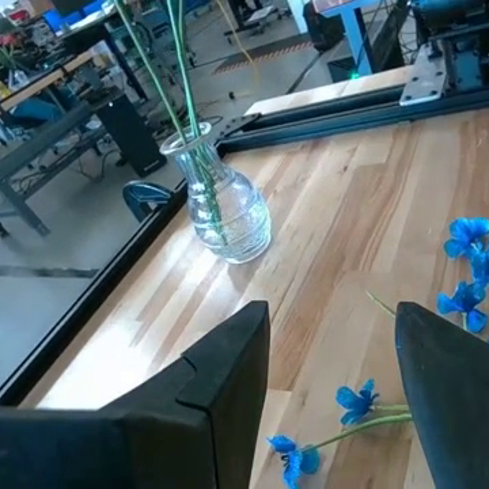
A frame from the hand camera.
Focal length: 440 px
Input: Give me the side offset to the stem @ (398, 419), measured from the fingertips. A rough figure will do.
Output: Right: 0.05 m
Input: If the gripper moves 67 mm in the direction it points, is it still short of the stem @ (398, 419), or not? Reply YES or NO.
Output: YES
